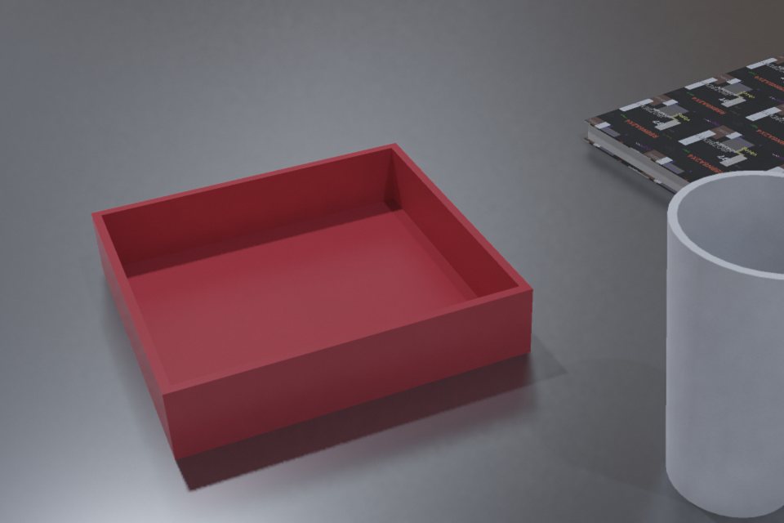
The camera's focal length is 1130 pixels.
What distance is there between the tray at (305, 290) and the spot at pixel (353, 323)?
35 millimetres
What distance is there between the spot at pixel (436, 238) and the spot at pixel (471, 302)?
92 millimetres
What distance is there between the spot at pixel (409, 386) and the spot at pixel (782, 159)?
258 millimetres
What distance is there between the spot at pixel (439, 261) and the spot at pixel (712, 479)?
189 millimetres
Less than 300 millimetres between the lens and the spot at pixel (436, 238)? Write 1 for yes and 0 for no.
0
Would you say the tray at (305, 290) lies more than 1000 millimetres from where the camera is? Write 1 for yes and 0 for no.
0
